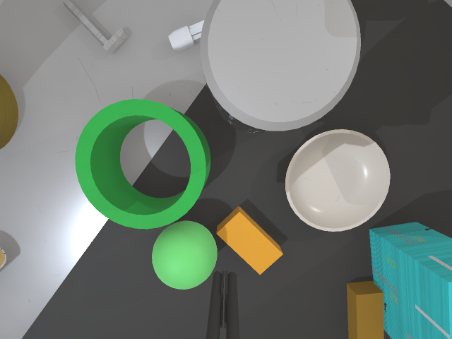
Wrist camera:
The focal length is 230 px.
- pre-approach end effector alignment for the block near (365, 311): right by 5.3 in; down by 3.4 in
- fingertips to the bowl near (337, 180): right by 4.2 in; up by 1.5 in; forward by 4.0 in
- the can relative to gripper: right by 1.0 in; up by 4.5 in; back by 0.2 in
- distance, fingertips to the block near (248, 240): 3.6 in
